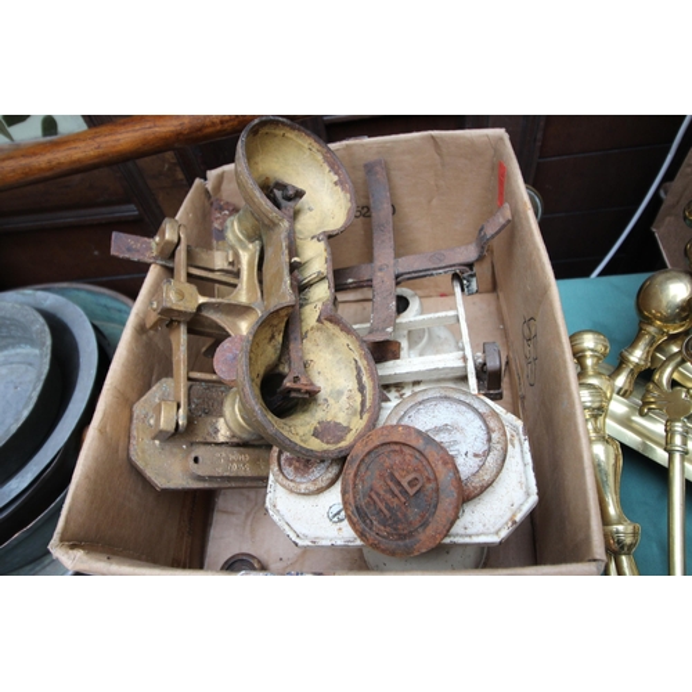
Prompt: Grasp planning: width of the circular metal disc seen at <400, 490>? Answer in a sentence.
Response: The breadth of the circular metal disc seen at <400, 490> is about 90 millimeters.

